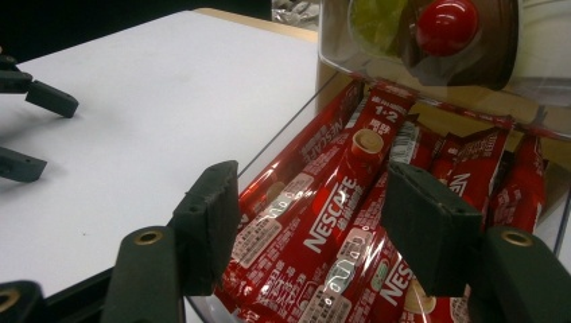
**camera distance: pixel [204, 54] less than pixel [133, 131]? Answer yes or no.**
no

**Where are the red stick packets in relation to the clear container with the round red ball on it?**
The red stick packets are below the clear container with the red ball.

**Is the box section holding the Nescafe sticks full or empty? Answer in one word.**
Full

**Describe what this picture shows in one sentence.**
A dark gripper reaches toward a container of red Nescafe stick packets on a white table, with a clear compartment bearing a shiny red ball above them.

